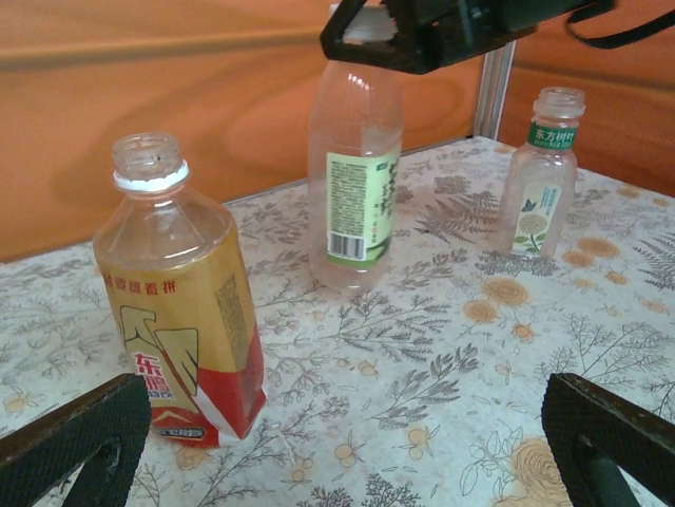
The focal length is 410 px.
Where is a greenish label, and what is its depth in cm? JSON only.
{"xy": [362, 182], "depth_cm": 27.7}
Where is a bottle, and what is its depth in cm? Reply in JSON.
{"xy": [167, 252], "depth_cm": 17.8}
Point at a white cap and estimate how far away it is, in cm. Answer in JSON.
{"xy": [371, 25], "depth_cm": 23.0}
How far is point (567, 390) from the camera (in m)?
0.084
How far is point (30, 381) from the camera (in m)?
0.293
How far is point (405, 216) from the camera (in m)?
0.502
